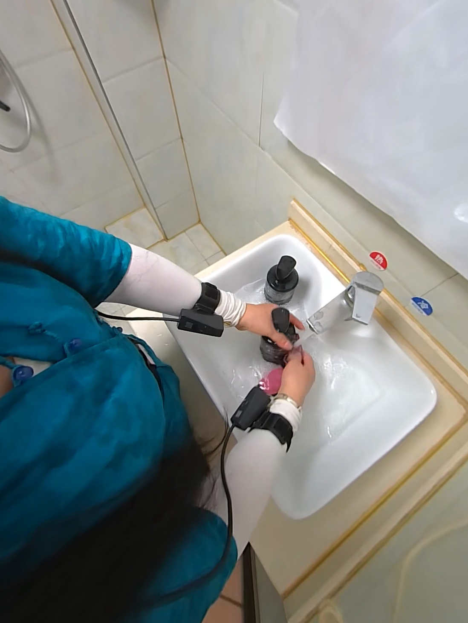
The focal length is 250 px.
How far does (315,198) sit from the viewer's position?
0.677 meters

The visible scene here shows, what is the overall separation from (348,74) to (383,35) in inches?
2.34

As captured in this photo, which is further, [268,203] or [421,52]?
[268,203]

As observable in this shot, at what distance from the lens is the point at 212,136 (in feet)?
3.054

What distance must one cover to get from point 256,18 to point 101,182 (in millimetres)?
1131

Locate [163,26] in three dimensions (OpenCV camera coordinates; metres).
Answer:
(-0.222, -0.904, 0.807)

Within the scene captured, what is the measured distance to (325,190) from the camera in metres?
0.634

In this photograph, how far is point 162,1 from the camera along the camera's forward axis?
0.742 m

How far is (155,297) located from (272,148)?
1.909ft

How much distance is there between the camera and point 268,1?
477mm

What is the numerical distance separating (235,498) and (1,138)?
4.904ft

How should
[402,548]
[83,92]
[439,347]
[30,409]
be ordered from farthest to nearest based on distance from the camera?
[83,92]
[439,347]
[402,548]
[30,409]

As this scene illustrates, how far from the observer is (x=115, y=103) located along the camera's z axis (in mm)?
955

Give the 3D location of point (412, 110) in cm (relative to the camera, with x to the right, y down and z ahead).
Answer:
(23.8, -26.8, 33.9)

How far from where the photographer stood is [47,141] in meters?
1.118

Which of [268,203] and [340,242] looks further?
[268,203]

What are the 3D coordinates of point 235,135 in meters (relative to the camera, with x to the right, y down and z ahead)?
(0.006, -0.558, 0.804)

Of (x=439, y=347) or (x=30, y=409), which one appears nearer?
(x=30, y=409)

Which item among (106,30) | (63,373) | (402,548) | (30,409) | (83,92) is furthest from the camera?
(83,92)

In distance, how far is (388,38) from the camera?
320mm

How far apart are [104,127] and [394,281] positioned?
1331 millimetres

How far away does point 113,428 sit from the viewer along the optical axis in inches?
7.96

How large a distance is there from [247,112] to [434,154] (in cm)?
54.1
